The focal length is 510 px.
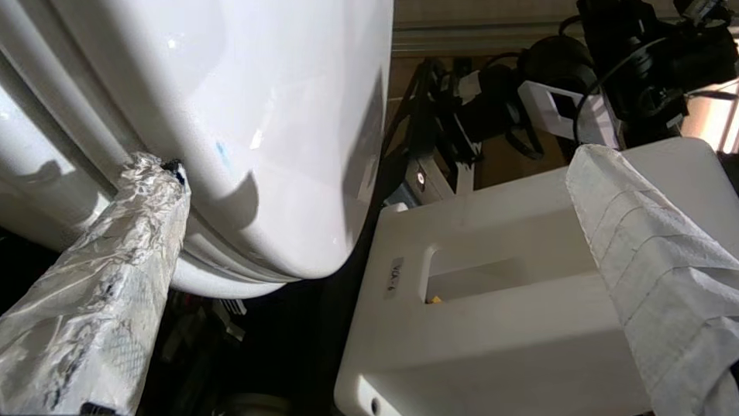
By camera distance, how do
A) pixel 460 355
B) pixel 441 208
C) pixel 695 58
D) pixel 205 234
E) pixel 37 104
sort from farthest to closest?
1. pixel 695 58
2. pixel 441 208
3. pixel 460 355
4. pixel 205 234
5. pixel 37 104

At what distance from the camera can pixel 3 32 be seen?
0.318 feet

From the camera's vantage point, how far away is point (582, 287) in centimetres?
30.8

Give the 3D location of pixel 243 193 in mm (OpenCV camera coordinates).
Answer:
(-40, -5, 157)

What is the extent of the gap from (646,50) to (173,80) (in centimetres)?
58.4

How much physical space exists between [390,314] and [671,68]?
17.47 inches

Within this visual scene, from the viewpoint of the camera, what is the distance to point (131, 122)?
0.121 meters

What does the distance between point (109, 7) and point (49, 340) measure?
0.066 meters

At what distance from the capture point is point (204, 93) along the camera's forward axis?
12.9 centimetres

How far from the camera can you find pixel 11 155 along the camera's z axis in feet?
0.387

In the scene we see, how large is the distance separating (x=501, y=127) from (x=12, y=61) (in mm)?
588

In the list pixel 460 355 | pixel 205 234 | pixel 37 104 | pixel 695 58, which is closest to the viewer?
pixel 37 104

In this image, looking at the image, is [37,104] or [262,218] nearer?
[37,104]

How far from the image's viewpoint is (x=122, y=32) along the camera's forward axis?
0.330 feet

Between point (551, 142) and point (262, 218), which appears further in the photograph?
point (551, 142)

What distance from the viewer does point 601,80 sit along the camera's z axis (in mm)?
572

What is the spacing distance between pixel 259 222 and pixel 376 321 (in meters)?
0.203

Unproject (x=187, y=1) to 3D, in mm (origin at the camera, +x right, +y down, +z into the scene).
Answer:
(-45, -51, 120)

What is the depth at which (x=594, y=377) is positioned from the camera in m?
0.316

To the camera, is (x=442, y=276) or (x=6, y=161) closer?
(x=6, y=161)

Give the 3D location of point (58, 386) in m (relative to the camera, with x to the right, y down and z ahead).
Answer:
(-0.042, 0.024, 0.065)

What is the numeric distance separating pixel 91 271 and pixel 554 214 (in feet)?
1.113

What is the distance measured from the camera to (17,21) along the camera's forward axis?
0.311ft
